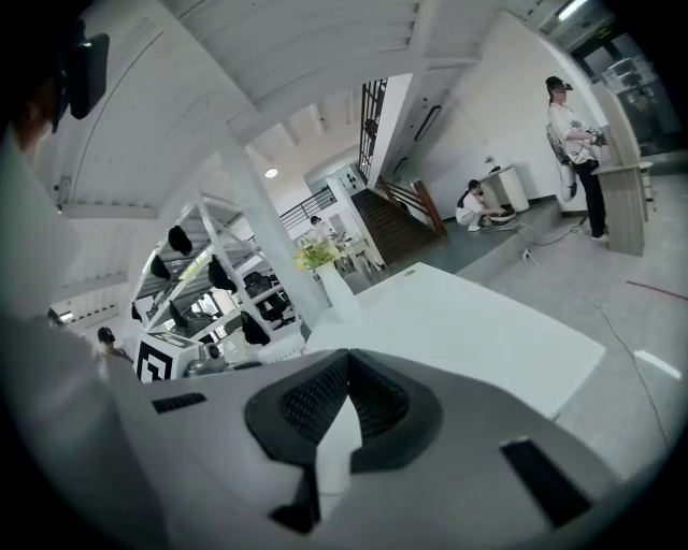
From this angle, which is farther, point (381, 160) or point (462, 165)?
point (381, 160)

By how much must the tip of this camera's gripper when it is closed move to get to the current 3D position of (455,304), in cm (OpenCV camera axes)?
(26.5, 3.2, 25.1)

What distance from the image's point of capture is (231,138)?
114.1 centimetres

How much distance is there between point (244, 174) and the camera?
1218 millimetres

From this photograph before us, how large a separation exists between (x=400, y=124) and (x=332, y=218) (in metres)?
4.095

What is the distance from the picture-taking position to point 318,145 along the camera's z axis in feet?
17.386

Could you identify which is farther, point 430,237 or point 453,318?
point 430,237

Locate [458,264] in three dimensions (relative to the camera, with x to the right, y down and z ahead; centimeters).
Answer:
(118.6, -6.3, 160.1)

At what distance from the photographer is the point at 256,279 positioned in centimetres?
232.5

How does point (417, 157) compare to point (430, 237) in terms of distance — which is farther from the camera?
point (417, 157)

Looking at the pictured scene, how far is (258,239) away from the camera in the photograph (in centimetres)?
129.3

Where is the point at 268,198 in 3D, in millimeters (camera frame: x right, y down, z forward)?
(-814, -711, 1409)

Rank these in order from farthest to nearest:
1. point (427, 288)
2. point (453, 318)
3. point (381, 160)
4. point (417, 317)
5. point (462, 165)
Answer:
1. point (381, 160)
2. point (462, 165)
3. point (427, 288)
4. point (417, 317)
5. point (453, 318)

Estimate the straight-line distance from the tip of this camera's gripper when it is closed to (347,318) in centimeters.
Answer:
49.9

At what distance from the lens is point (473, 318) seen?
27.9 cm

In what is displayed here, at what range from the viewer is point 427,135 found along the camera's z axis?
304.1 centimetres

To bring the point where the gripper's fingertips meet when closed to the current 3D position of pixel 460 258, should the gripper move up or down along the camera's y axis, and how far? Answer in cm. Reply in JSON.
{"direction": "up", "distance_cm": 19.7}

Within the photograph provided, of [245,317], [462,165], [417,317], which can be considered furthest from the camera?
[462,165]

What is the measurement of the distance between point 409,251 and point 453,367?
3256 millimetres

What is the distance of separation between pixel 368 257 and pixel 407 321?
10.048ft

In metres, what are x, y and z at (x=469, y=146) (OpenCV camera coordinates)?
(2.286, -2.406, 2.248)

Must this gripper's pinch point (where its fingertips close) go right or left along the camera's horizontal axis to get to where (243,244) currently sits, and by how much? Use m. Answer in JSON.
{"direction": "left", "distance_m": 0.863}

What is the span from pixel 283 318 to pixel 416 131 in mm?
4989

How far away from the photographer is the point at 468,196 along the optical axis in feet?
7.657

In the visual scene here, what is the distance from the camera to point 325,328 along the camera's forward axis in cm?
64.5

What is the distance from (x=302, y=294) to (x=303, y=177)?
6.049 m

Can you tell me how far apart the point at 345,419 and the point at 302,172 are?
7.093m
